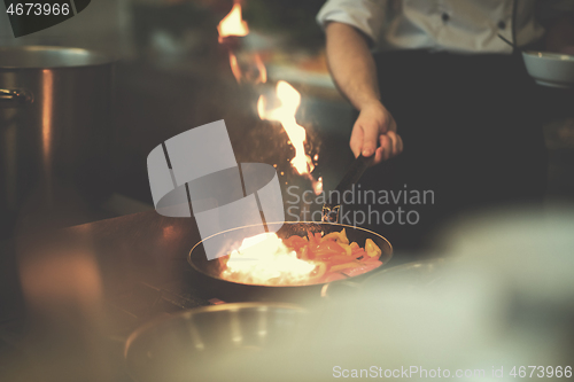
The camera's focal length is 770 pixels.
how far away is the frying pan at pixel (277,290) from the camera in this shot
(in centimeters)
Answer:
97.8
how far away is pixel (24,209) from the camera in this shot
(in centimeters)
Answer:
132.3
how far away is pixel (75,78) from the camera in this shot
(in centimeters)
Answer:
129.6
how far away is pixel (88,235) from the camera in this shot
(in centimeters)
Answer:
113.2
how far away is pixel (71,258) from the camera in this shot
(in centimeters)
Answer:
110.6
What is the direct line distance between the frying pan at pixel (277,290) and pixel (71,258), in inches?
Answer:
12.8
